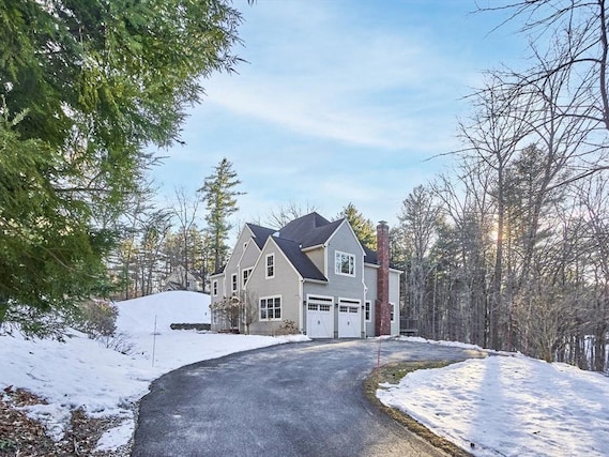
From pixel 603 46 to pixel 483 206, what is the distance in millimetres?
14092

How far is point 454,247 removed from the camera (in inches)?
1083

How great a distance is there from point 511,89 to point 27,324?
5.43 meters

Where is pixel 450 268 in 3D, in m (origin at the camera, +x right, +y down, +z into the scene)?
(11.31, 3.09, 32.08)

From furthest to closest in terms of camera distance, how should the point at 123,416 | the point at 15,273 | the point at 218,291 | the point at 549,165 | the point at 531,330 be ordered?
1. the point at 218,291
2. the point at 531,330
3. the point at 123,416
4. the point at 549,165
5. the point at 15,273

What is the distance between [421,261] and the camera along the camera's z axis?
32.6 metres

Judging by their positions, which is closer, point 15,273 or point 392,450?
point 15,273

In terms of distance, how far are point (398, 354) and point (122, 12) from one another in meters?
13.0

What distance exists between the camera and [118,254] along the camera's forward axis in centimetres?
416

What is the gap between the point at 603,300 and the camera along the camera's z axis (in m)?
10.8

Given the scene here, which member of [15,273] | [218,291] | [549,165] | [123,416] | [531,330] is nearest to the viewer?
[15,273]

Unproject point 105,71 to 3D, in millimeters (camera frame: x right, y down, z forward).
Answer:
(-1655, -1307, 3409)

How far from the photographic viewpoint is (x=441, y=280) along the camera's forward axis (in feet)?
112

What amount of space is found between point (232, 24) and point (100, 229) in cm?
311

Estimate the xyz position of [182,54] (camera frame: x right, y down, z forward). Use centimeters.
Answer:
(-115, -164, 386)

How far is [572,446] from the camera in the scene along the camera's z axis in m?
4.93

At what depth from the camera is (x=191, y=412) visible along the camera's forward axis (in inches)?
249

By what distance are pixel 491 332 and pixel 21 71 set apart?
22473 millimetres

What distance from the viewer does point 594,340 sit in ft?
59.0

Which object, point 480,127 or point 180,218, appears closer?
point 480,127

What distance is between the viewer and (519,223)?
19.2 feet

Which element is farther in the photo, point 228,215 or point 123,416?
point 228,215

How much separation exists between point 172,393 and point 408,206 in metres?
28.6
